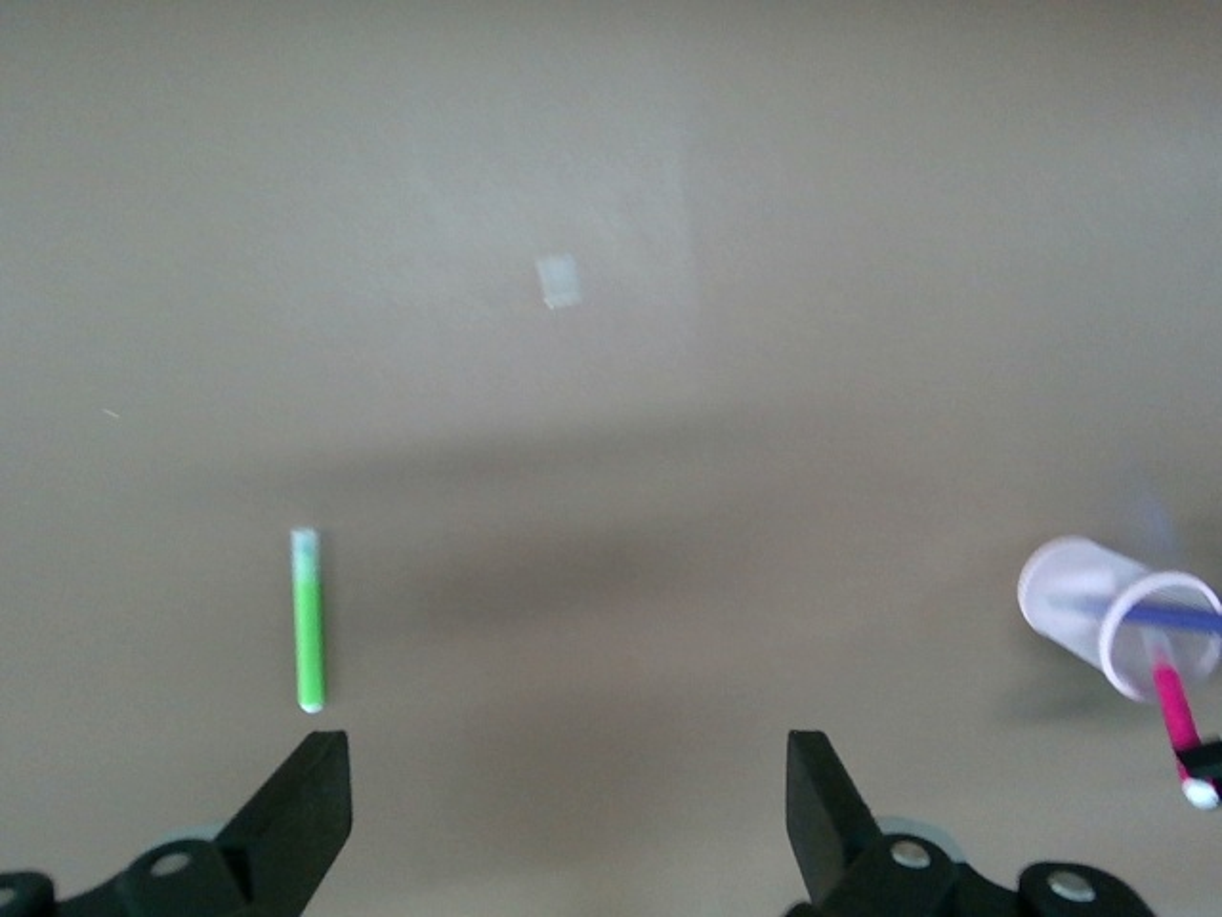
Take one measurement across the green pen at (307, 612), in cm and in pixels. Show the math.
Physical size ≈ 13.8 cm
Opposite edges: (304, 527), (312, 713)
Size in the image = √((312 - 304)² + (713 - 527)²) = 186 px
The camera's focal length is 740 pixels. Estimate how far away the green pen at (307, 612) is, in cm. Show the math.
Depth = focal length · physical size / size in the image = 740 · 13.8 / 186 = 54.9 cm
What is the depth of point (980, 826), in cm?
63.4
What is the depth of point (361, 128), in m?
0.46
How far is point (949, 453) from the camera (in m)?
0.55
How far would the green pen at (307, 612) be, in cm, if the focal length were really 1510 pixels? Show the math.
Depth = focal length · physical size / size in the image = 1510 · 13.8 / 186 = 112.0 cm
